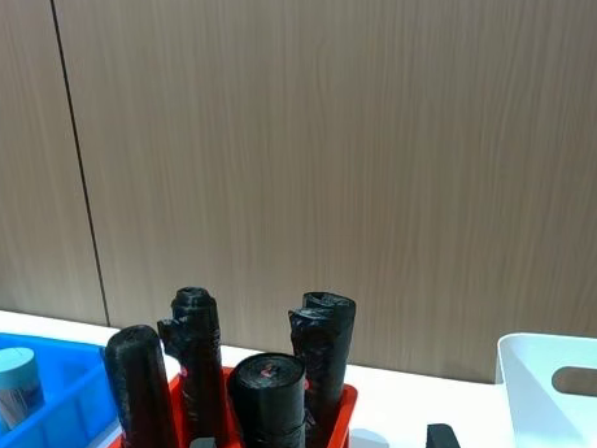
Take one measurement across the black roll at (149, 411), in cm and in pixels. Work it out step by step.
Real span ≈ 3.6 cm
Edges: (120, 416), (170, 409)
Apparent span = √((170 - 120)² + (416 - 409)²) = 50 px
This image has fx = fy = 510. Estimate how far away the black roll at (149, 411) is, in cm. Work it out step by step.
Depth = focal length · real span / apparent span = 510 · 3.6 / 50 = 36.7 cm
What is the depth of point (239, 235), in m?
0.649
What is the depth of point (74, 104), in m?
0.655
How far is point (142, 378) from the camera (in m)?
0.364
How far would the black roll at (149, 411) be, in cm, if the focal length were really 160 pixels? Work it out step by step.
Depth = focal length · real span / apparent span = 160 · 3.6 / 50 = 11.5 cm
